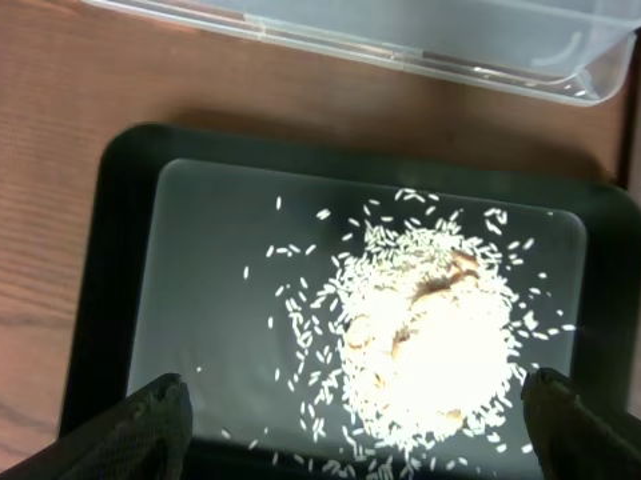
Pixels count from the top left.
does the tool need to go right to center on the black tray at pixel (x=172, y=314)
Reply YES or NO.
NO
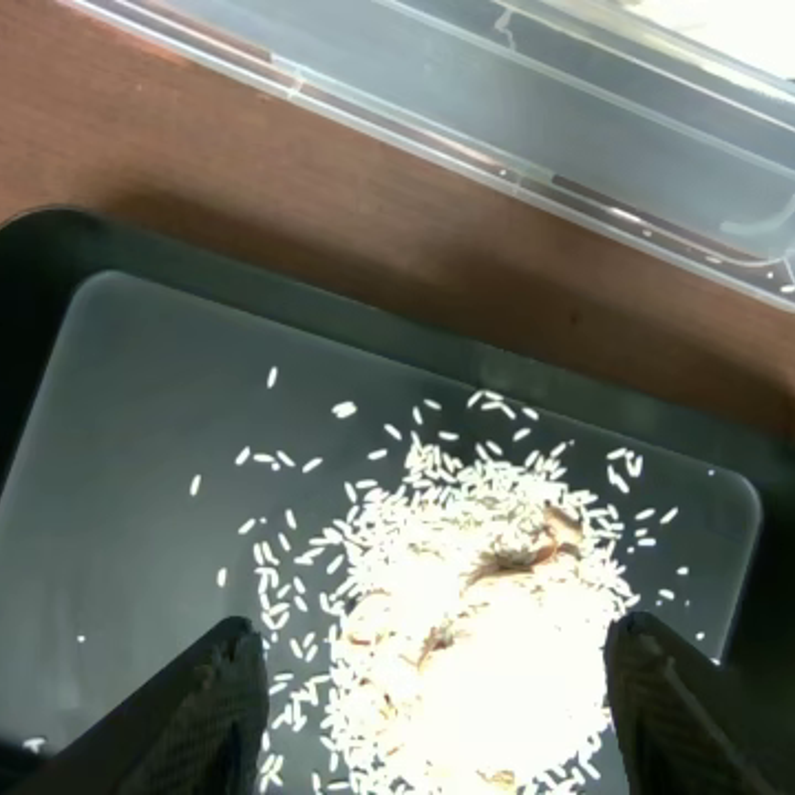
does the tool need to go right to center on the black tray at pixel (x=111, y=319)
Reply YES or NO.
NO
